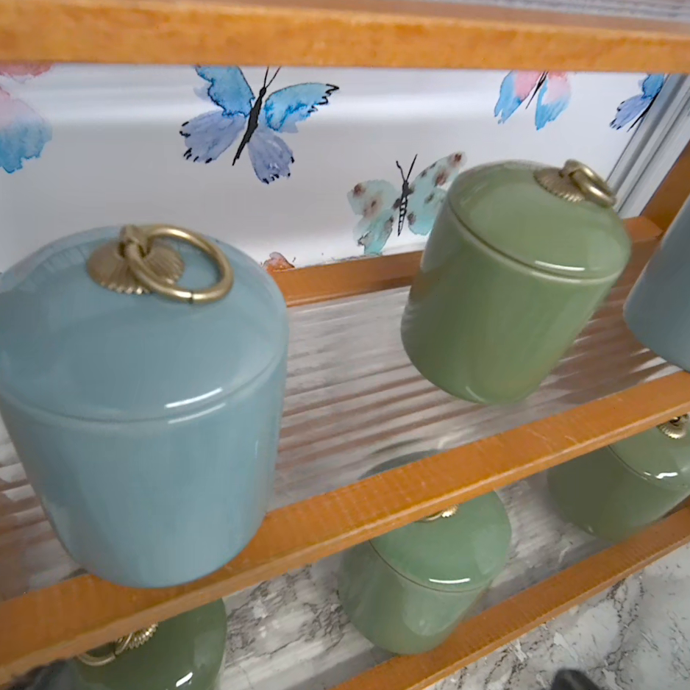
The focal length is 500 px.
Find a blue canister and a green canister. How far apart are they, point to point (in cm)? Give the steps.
Blue canister: pixel (134, 326), depth: about 10.7 cm
Green canister: pixel (526, 255), depth: about 18.1 cm
Difference in the image plane: about 12.3 cm
Depth difference = 18.1 - 10.7 = 7.4 cm
Distance = sqrt(difference in the image plane^2 + depth difference^2) = sqrt(12.3^2 + 7.4^2) = 14.4 cm
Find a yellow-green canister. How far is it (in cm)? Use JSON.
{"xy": [148, 678], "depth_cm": 19.5}
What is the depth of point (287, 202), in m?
0.473
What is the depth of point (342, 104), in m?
0.436
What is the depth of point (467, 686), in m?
0.306
